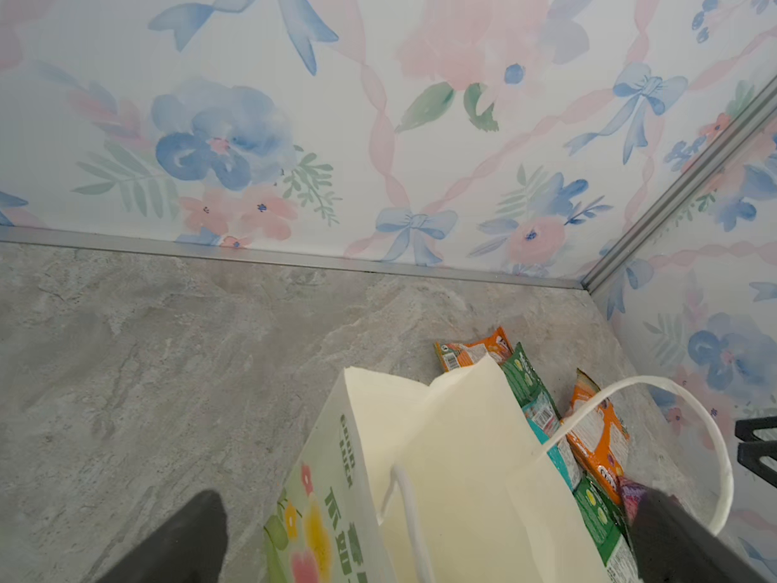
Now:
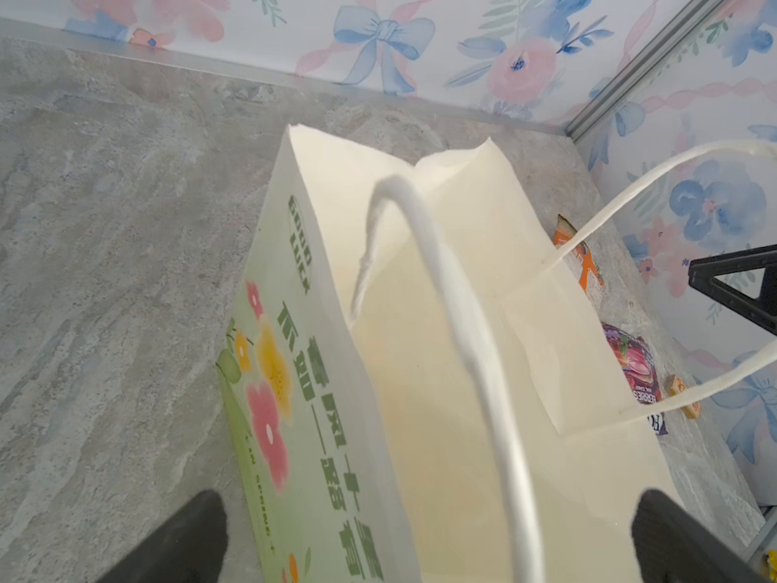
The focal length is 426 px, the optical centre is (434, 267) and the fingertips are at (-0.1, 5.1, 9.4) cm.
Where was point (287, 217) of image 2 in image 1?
[338, 428]
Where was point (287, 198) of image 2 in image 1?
[339, 415]
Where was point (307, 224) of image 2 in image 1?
[352, 438]
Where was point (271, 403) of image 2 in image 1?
[313, 572]
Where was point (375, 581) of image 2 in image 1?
out of view
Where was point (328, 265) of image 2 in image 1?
[366, 472]
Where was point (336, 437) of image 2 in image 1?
out of view
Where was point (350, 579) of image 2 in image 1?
out of view
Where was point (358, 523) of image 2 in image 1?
out of view
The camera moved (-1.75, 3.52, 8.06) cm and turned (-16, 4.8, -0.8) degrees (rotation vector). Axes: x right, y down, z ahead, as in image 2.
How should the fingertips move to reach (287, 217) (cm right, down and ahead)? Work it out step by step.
Same point in image 1: (338, 428)
Lens distortion: small, but non-square pixels can throw off triangulation
Depth ~ 17.4 cm
Right of the camera = (x - centre x) * depth / focal length = (287 - 434) * 17.4 / 426 = -6.0 cm
Down from the camera = (y - centre y) * depth / focal length = (217 - 267) * 17.4 / 426 = -2.0 cm
From the fingertips = (right, down, depth) - fingertips = (-6.0, -2.0, 17.4) - (-0.1, 5.1, 9.4) = (-5.9, -7.1, 8.0) cm
Would the fingertips close on that exact spot? no
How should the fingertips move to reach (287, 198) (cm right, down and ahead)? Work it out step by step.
Same point in image 1: (339, 415)
Lens distortion: small, but non-square pixels can throw off triangulation
Depth ~ 17.1 cm
Right of the camera ~ -5.9 cm
Down from the camera ~ -2.6 cm
From the fingertips = (right, down, depth) - fingertips = (-5.9, -2.6, 17.1) - (-0.1, 5.1, 9.4) = (-5.8, -7.7, 7.7) cm
Would the fingertips close on that exact spot? no
